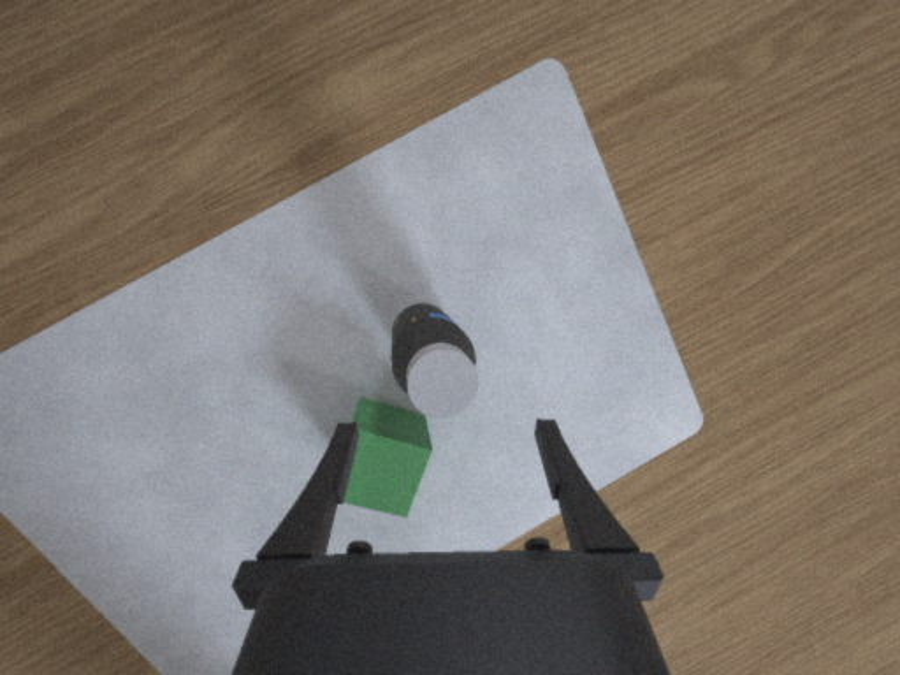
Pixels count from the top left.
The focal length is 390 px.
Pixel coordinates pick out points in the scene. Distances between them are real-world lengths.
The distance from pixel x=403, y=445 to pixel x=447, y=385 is 0.09 m.
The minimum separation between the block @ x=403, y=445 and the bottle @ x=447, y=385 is 0.04 m.
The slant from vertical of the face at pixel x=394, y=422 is 0 degrees.
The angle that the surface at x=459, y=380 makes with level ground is 0 degrees.
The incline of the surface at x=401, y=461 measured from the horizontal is 0 degrees.
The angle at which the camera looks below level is 76 degrees.
